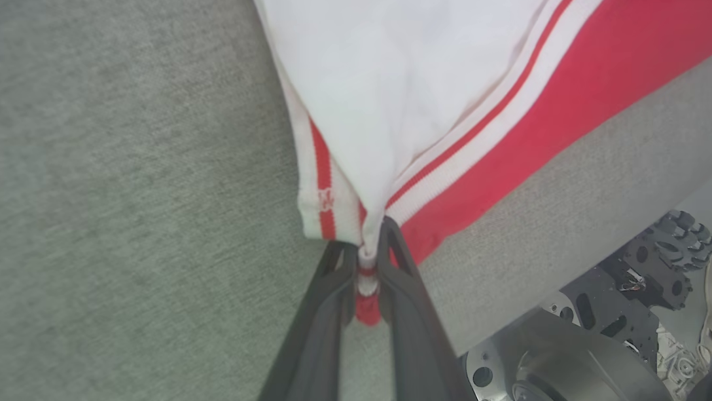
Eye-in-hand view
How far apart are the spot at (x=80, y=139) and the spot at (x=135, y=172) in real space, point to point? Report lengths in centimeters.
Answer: Estimated: 1.8 cm.
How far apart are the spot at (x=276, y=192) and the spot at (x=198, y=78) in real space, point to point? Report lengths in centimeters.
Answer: Estimated: 4.3 cm.
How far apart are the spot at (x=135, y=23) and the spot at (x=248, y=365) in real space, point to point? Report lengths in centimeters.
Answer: Estimated: 12.1 cm.
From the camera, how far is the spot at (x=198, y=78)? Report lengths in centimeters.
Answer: The camera is 10.4 cm from the spot at (x=198, y=78).
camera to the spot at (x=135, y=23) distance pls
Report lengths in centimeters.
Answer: That's 9.9 cm.
